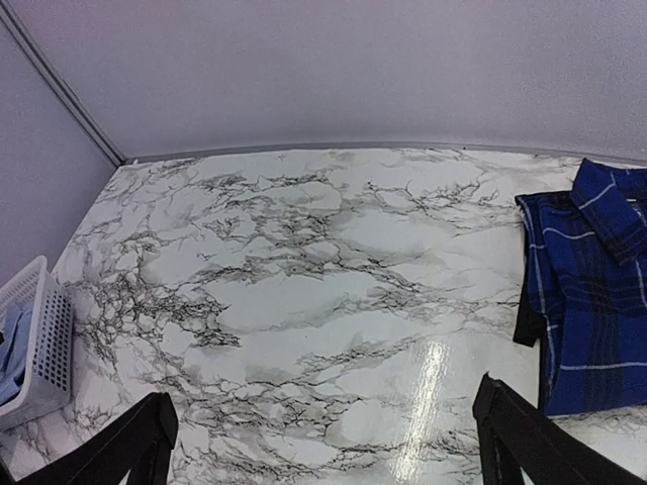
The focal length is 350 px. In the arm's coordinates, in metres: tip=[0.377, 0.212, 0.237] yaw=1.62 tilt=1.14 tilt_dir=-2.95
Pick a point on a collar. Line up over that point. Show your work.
Collar: at (603, 187)
Where the gripper would land: (392, 449)
Gap right in the image ~ 0.249 m
Gap up in the image ~ 0.177 m
Image right, in the arm's axes = (cos(yaw), sin(yaw)) = (cos(1.62), sin(1.62)) = (-0.049, 0.999)
Image up, in the arm's axes = (-sin(yaw), cos(yaw)) = (-0.999, -0.049)
Move = gap right * image right + gap up * image up = 0.249 * (-0.049, 0.999) + 0.177 * (-0.999, -0.049) = (-0.189, 0.240) m
New position = tip + move = (0.377, 0.212) + (-0.189, 0.240) = (0.188, 0.452) m
Length of the move = sqrt((-0.189)**2 + 0.240**2) = 0.305 m
Lined up to begin with (within 0.02 m)? 0.305 >= 0.02, so no
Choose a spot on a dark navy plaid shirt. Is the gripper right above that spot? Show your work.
Dark navy plaid shirt: at (587, 231)
Where the gripper would land: (392, 449)
Gap right in the image ~ 0.213 m
Gap up in the image ~ 0.141 m
Image right, in the arm's axes = (cos(yaw), sin(yaw)) = (cos(1.62), sin(1.62)) = (-0.049, 0.999)
Image up, in the arm's axes = (-sin(yaw), cos(yaw)) = (-0.999, -0.049)
Move = gap right * image right + gap up * image up = 0.213 * (-0.049, 0.999) + 0.141 * (-0.999, -0.049) = (-0.151, 0.206) m
New position = tip + move = (0.377, 0.212) + (-0.151, 0.206) = (0.226, 0.418) m
Length of the move = sqrt((-0.151)**2 + 0.206**2) = 0.255 m
Lined up (within 0.02 m)? 0.255 >= 0.02, so no
